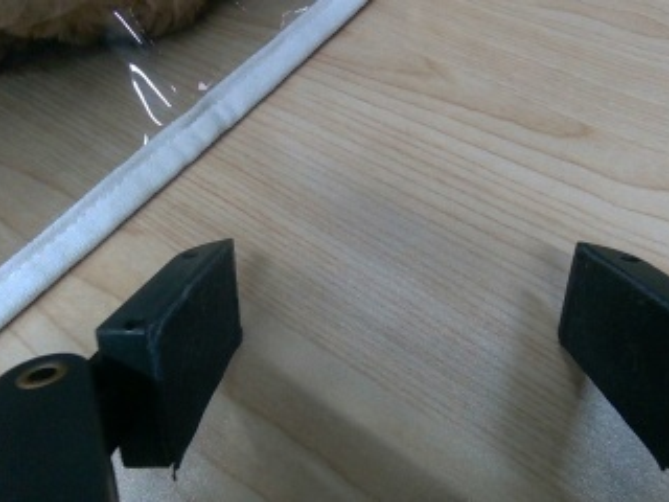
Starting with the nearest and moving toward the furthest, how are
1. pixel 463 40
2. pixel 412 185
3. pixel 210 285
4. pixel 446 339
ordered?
pixel 210 285
pixel 446 339
pixel 412 185
pixel 463 40

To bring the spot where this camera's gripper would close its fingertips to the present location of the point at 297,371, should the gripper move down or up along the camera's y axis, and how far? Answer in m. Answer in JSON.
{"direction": "down", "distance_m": 0.020}

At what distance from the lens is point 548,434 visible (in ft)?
0.305

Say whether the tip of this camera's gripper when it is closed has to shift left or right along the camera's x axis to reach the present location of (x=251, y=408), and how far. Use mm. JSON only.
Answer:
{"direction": "left", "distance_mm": 32}

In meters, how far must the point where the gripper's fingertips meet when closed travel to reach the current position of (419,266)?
0.008

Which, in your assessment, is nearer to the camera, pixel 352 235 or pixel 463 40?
pixel 352 235

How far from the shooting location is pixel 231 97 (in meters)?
0.140

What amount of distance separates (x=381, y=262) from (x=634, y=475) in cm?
6.9

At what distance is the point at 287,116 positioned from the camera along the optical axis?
0.138 meters

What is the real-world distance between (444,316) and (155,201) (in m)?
0.082

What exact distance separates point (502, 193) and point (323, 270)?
0.175 feet

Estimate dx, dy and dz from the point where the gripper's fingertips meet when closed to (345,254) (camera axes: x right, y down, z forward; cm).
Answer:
(-1.1, -0.6, 0.3)

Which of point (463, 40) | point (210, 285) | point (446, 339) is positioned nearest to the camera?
point (210, 285)

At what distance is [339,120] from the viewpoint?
0.136 metres

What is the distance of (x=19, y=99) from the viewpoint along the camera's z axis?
0.145 metres

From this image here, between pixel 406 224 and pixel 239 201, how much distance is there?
0.045 metres

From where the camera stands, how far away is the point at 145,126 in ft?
0.452

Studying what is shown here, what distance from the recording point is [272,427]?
0.316ft

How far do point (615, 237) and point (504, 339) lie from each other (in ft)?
0.140

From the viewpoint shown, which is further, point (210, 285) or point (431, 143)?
point (431, 143)

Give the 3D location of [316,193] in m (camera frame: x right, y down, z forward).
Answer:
(-0.005, -0.016, 0.124)

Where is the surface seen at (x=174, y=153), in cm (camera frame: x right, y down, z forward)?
(-4.5, -2.7, 13.0)

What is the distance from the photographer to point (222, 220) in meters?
0.121

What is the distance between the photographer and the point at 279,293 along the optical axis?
0.111 metres

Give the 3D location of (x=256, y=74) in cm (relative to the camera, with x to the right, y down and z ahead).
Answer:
(-2.5, -5.6, 14.4)

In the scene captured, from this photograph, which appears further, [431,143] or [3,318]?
[431,143]

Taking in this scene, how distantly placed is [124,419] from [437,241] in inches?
3.15
